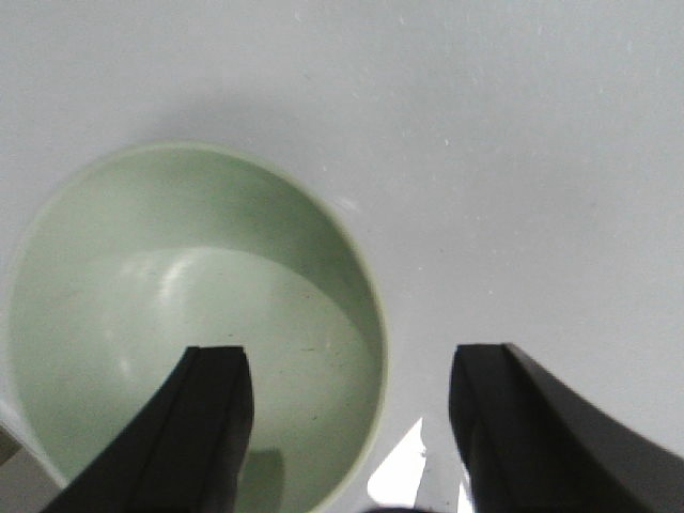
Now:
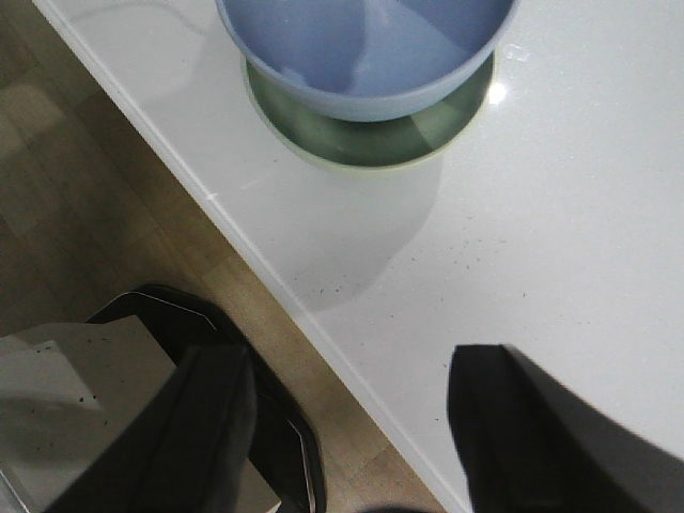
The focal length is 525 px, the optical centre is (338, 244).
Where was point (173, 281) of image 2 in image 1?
hidden
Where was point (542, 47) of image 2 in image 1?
[495, 149]
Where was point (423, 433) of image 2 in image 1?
out of view
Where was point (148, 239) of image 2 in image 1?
hidden
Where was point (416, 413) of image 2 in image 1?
out of view
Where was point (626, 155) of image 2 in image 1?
[671, 318]
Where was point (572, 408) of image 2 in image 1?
on the gripper
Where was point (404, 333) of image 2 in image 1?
out of view
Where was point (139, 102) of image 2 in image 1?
out of view
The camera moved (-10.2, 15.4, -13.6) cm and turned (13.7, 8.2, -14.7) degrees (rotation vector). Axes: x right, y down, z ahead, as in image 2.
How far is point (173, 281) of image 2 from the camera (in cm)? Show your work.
Same point in image 1: hidden, so can't triangulate
Depth ≈ 117.4 cm
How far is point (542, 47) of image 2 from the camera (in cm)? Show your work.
Same point in image 1: (495, 149)
Lens distortion: small
Without the rotation = (495, 149) rotated by (-13.7, -8.2, 14.7) degrees = (418, 307)
Shift in y = 307 - 47 = 260 px
Pixels from centre = 307 - 244 = 63 px
Depth = (focal length * move down - pixels from centre * move ahead) / shift = (525 * 15.4 - 63 * (-13.6)) / 260 = (8085 - (-856.8)) / 260 = 8941.8 / 260 = 34.4 cm
